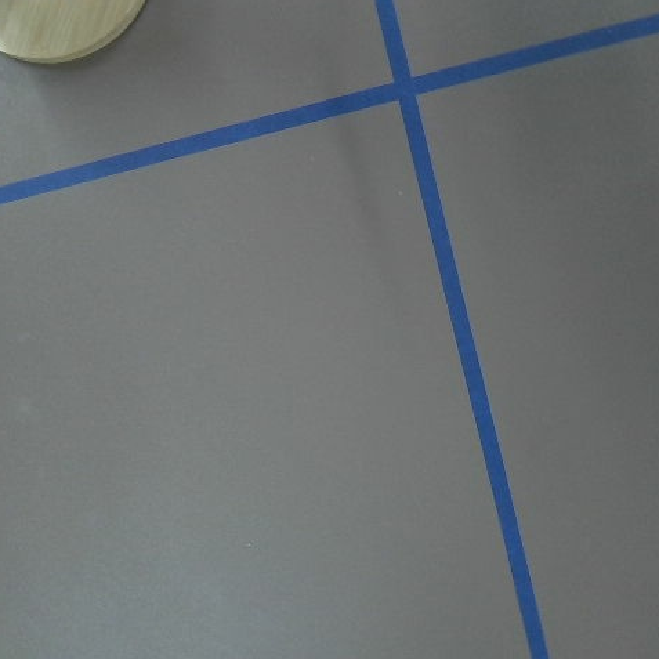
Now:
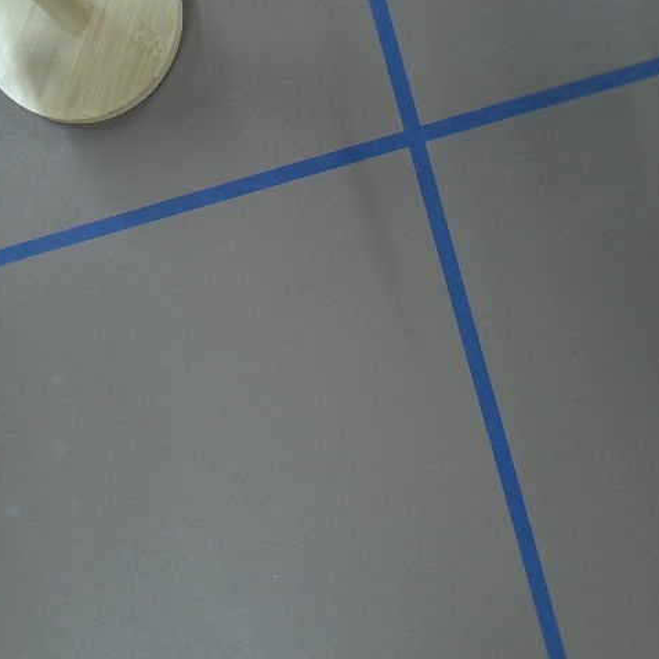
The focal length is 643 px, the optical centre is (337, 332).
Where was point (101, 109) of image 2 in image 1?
[69, 48]
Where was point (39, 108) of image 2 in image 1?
[1, 44]
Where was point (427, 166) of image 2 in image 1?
[417, 121]
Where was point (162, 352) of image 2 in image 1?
[133, 312]
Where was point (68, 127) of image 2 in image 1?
[33, 67]
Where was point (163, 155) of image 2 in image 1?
[136, 100]
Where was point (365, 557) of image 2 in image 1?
[341, 526]
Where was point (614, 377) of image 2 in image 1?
[602, 348]
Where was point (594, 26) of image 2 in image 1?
out of view
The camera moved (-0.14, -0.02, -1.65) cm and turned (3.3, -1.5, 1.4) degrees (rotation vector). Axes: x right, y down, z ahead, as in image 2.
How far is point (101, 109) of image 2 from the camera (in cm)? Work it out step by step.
Same point in image 1: (69, 48)
Lens distortion: small
Corrected for the turn = (69, 48) rotated by (-3.3, 1.5, -1.4) degrees = (88, 100)
Parallax in x = 88 - 101 = -13 px
Pixels from centre = 88 - 337 = -249 px
Depth = (focal length · move right - pixels from centre · move ahead) / parallax = (643 · (-0.14) - (-249) · (-1.65)) / (-13) = (-90.02 - 410.85) / (-13) = -500.87 / (-13) = 38.5 cm
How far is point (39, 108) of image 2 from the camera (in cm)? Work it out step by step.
Same point in image 1: (1, 44)
Lens distortion: small
Corrected for the turn = (1, 44) rotated by (-3.3, 1.5, -1.4) degrees = (23, 99)
Parallax in x = 23 - 39 = -16 px
Pixels from centre = 23 - 337 = -314 px
Depth = (focal length · move right - pixels from centre · move ahead) / parallax = (643 · (-0.14) - (-314) · (-1.65)) / (-16) = (-90.02 - 518.1) / (-16) = -608.12 / (-16) = 38.0 cm
